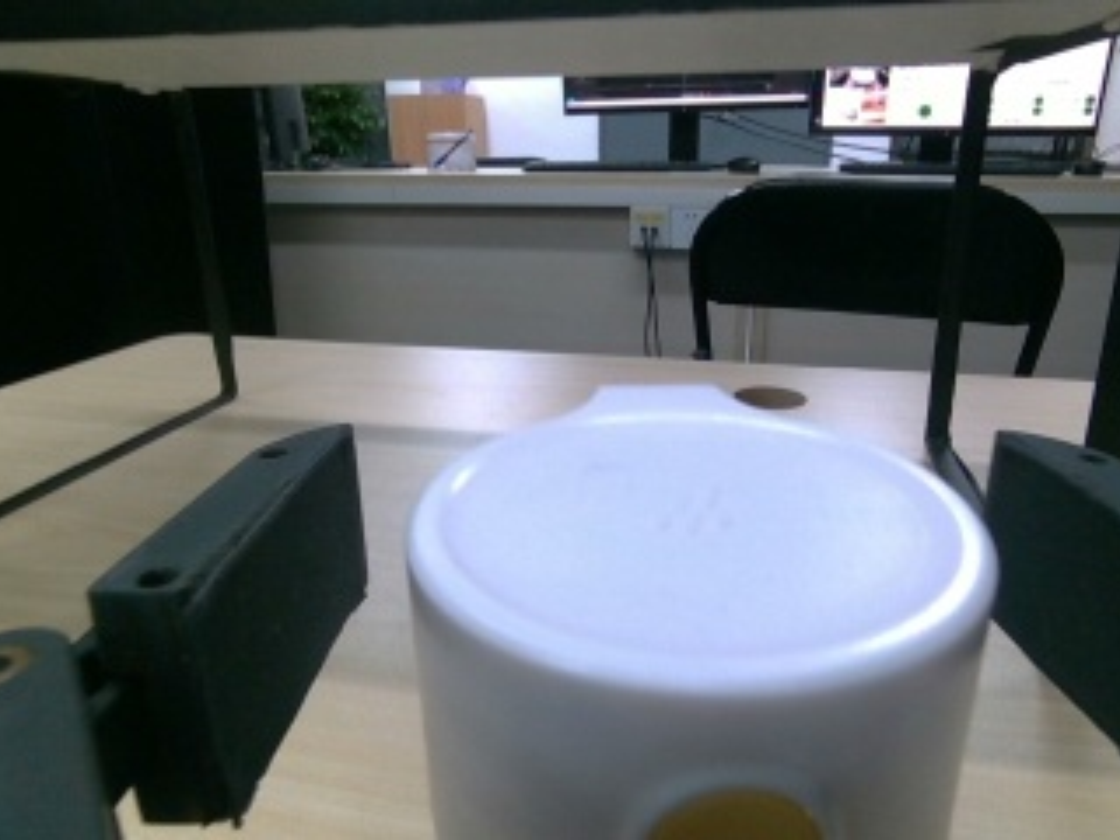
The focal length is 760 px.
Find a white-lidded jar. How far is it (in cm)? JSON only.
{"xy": [701, 575], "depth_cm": 7.1}
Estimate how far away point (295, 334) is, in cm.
184.4
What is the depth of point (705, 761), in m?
0.06
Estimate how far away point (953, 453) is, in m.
0.41
